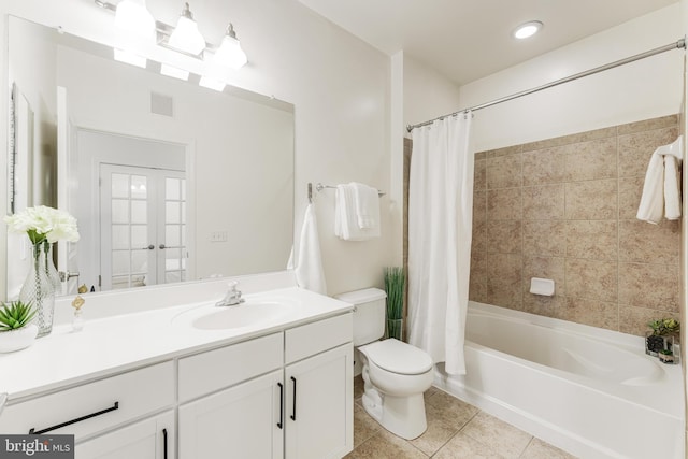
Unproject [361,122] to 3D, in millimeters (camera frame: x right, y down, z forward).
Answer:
(133, -808, 2184)

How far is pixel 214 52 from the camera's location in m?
1.48

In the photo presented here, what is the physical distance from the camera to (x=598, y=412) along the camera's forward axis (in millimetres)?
1453

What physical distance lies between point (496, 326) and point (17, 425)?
2816 mm

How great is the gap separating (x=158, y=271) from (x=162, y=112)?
2.40ft

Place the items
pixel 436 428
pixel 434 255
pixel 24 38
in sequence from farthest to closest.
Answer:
pixel 434 255, pixel 436 428, pixel 24 38

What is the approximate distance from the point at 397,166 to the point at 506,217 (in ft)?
3.65

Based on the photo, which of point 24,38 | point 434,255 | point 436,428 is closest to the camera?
point 24,38

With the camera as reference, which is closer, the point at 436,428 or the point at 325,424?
the point at 325,424

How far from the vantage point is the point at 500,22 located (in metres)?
1.98

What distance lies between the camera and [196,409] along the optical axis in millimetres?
935

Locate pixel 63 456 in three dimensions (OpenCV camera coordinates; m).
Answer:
(-0.70, 0.57, 0.73)

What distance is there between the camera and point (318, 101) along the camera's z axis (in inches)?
75.2

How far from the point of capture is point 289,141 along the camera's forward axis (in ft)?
5.77

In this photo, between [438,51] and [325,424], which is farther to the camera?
[438,51]

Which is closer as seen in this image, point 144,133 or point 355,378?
point 144,133

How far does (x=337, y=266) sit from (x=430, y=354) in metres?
0.92

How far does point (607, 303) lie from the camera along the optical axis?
80.7 inches

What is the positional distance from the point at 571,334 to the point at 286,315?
2134 mm

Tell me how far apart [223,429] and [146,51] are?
1.58 m

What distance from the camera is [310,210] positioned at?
1803 millimetres

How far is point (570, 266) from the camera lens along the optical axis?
7.29ft

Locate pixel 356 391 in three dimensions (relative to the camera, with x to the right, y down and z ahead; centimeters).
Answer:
(9, 117, 209)
